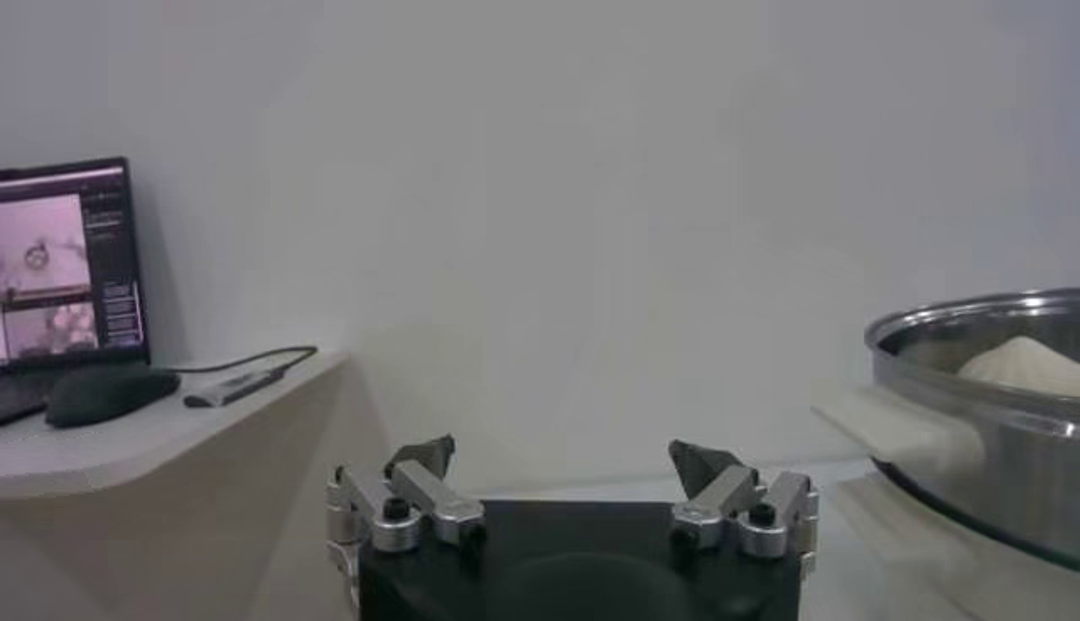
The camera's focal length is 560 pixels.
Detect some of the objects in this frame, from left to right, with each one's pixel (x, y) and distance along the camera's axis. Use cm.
1. black laptop: [71, 296]; 65.2 cm
2. black computer mouse: [93, 395]; 46.0 cm
3. beige object: [893, 429]; 28.1 cm
4. stainless steel pot: [1020, 486]; 24.8 cm
5. beige object: [1023, 361]; 36.4 cm

